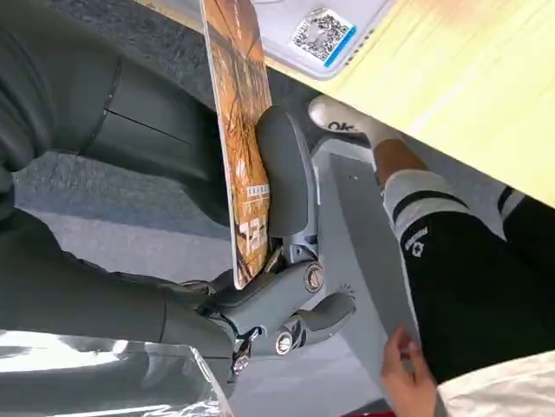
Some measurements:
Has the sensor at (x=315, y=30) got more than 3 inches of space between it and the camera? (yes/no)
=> Yes.
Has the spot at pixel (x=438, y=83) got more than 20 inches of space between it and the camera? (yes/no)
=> No.
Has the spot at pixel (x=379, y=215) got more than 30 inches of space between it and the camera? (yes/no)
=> Yes.
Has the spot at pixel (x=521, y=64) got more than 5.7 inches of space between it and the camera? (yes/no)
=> Yes.
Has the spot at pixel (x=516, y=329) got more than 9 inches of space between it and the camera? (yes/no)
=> Yes.
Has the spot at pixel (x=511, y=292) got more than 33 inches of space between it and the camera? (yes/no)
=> No.
